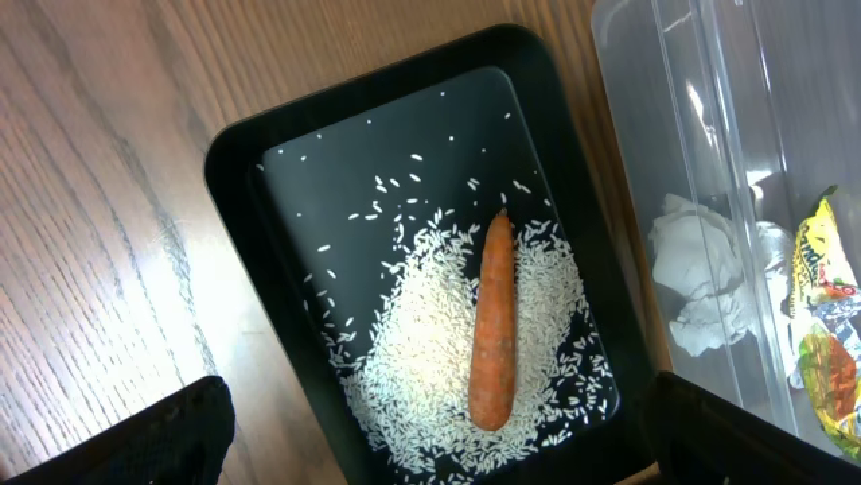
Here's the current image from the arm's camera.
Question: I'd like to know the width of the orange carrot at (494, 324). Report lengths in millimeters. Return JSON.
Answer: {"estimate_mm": 24}

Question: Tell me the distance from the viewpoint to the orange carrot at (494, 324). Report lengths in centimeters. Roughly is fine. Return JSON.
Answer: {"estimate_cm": 26}

